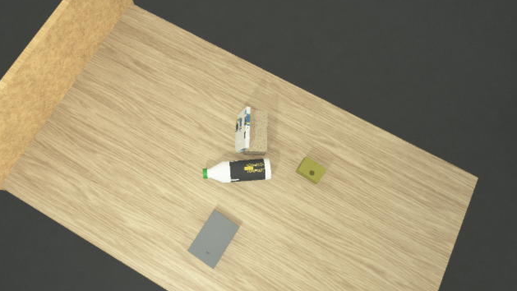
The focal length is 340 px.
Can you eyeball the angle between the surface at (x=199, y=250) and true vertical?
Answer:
about 90°
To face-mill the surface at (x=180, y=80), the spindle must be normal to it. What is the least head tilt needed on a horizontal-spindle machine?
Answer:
about 90°
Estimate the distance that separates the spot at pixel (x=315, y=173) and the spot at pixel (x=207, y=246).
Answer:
about 37 centimetres
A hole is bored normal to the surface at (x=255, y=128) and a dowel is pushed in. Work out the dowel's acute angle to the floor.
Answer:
about 90°
